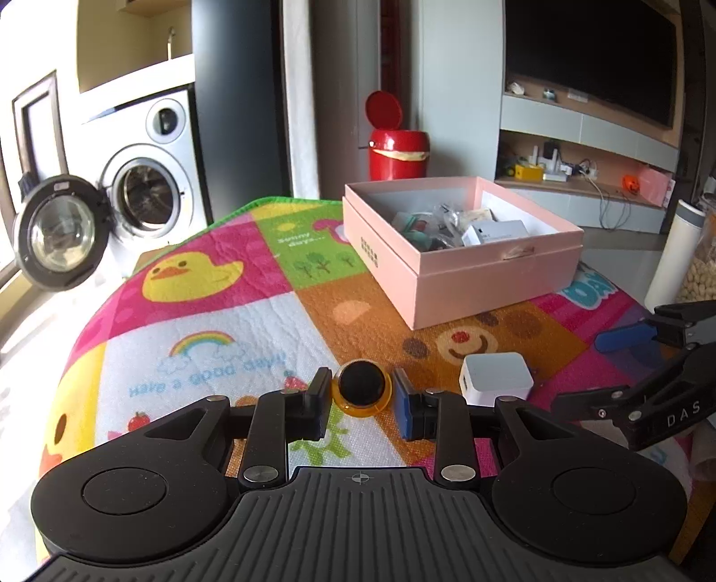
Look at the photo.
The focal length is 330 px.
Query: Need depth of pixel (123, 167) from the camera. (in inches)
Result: About 43.2 in
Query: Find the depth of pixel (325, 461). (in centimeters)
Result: About 17.4 cm
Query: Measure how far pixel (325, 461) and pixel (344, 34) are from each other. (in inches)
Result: About 60.1 in
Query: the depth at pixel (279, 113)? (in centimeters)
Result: About 109.5 cm
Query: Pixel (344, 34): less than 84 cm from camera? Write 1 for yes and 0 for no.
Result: 0
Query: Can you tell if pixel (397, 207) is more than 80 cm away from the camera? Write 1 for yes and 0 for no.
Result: 0
